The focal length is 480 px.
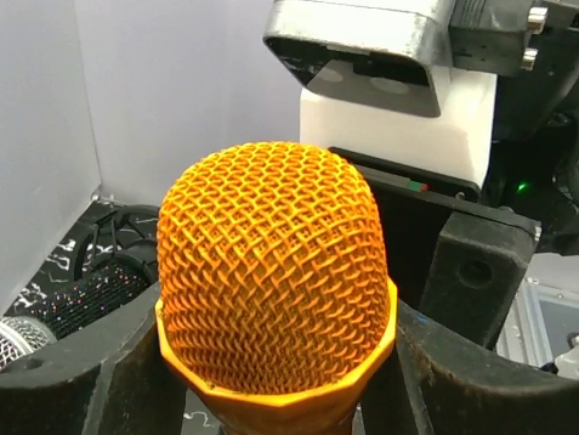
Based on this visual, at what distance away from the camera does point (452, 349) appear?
0.084m

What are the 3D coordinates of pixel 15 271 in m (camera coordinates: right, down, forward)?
(-0.418, 0.082, 0.710)

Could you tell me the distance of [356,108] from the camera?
0.142 metres

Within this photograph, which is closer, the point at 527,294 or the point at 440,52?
the point at 440,52

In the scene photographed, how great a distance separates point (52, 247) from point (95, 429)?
2.688 ft

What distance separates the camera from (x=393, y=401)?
0.093 m

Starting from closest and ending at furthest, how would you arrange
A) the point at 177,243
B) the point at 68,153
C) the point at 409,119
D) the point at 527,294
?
the point at 177,243 → the point at 409,119 → the point at 68,153 → the point at 527,294

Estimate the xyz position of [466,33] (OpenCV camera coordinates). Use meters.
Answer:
(0.039, -0.041, 0.106)

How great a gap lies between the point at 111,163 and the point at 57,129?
0.150 meters

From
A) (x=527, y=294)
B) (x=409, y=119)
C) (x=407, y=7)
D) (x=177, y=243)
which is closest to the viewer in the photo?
(x=177, y=243)

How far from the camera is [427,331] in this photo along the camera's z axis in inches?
3.69

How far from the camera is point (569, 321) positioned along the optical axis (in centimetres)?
82.2

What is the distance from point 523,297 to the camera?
847 millimetres

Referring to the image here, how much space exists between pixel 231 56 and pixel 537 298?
667 mm

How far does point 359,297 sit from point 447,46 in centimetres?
6.4

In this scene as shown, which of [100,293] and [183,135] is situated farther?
[183,135]

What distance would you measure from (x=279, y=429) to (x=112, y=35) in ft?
2.463

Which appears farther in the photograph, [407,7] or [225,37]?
[225,37]

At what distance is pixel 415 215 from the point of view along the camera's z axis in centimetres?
13.7

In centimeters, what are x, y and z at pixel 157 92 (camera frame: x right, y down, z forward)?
(-21.4, -20.1, 76.3)

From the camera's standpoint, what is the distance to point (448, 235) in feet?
0.400

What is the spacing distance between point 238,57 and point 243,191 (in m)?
0.662

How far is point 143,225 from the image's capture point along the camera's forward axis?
0.857 metres
